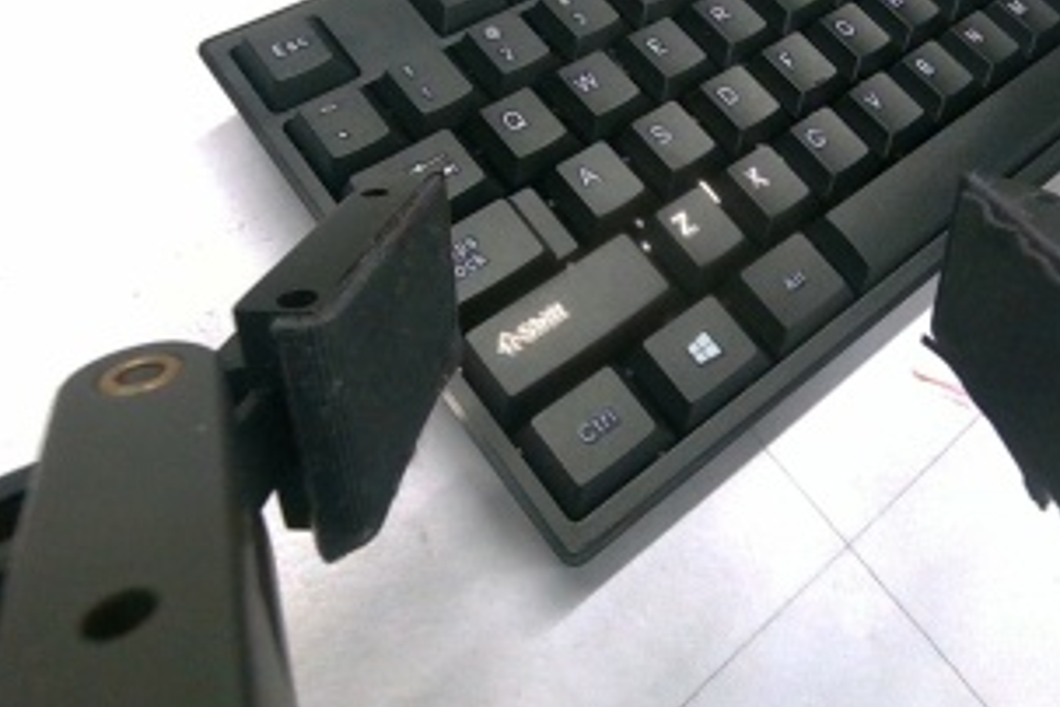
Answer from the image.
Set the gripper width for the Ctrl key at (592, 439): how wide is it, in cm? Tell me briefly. The Ctrl key at (592, 439) is roughly 2.0 centimeters across.
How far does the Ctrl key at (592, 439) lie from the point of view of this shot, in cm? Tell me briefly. The estimated depth of the Ctrl key at (592, 439) from the camera is 12.5 centimeters.
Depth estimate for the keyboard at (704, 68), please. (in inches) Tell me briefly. Relative to the camera, the keyboard at (704, 68) sits at a depth of 6.5 inches.
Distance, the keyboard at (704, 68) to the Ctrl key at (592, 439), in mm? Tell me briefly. As the crow flies, the keyboard at (704, 68) to the Ctrl key at (592, 439) is 87 millimeters.
